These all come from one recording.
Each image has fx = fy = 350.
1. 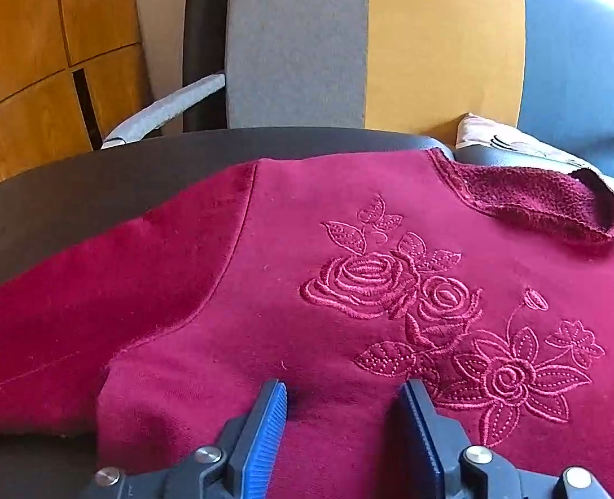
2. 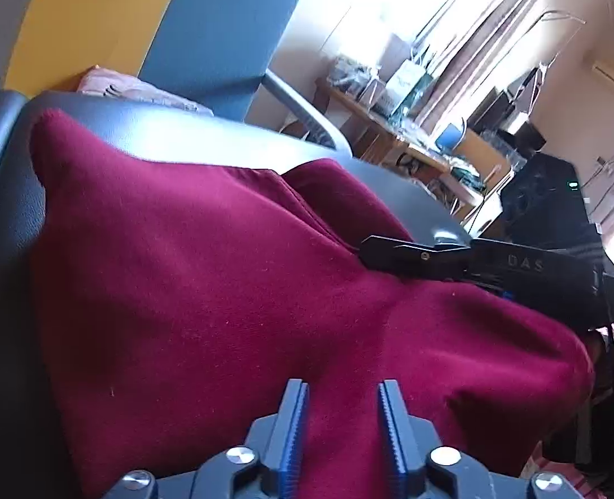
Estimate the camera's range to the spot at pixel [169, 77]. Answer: Approximately 31.7 inches
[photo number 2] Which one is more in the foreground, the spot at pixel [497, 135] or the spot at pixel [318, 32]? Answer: The spot at pixel [318, 32]
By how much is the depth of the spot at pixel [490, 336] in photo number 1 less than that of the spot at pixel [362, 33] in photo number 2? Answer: 47.4 inches
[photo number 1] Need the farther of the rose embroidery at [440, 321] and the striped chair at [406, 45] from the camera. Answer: The striped chair
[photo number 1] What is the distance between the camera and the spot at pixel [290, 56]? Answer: Approximately 30.2 inches
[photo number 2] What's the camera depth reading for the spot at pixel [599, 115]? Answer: Approximately 78.9 inches
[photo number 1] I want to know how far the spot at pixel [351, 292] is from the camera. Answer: Approximately 5.5 inches
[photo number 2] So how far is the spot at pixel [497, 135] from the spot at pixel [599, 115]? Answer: Approximately 44.7 inches
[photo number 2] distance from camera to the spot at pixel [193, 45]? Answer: Approximately 30.9 inches
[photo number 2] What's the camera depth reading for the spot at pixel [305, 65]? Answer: Approximately 51.7 inches
